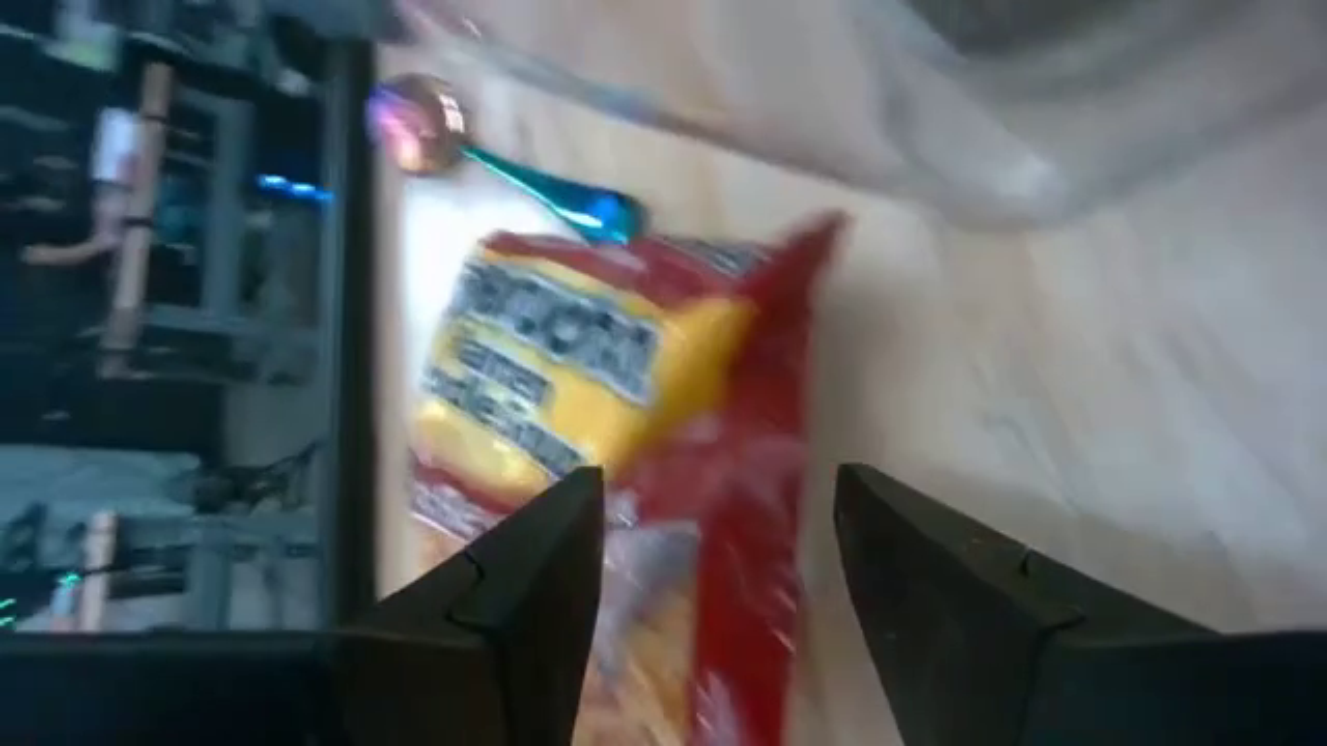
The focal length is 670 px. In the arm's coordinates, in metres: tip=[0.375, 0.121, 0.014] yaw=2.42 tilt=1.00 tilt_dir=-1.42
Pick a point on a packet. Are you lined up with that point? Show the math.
Packet: at (620, 448)
Going straight down, the gripper lands at: (739, 497)
Error right in the image ≈ -0.014 m
Error up in the image ≈ 0.009 m
Image right, in the arm's axes = (cos(yaw), sin(yaw)) = (cos(2.42), sin(2.42)) = (-0.751, 0.661)
Image up, in the arm's axes = (-sin(yaw), cos(yaw)) = (-0.661, -0.751)
Move = error right · image right + error up · image up = -0.014 · (-0.751, 0.661) + 0.009 · (-0.661, -0.751) = (0.005, -0.016) m
Target = tip + move = (0.375, 0.121) + (0.005, -0.016) = (0.380, 0.105) m
Length of the move = √(0.005² + (-0.016)²) = 0.017 m
Lined up (within 0.02 m)? 0.017 < 0.02, so yes
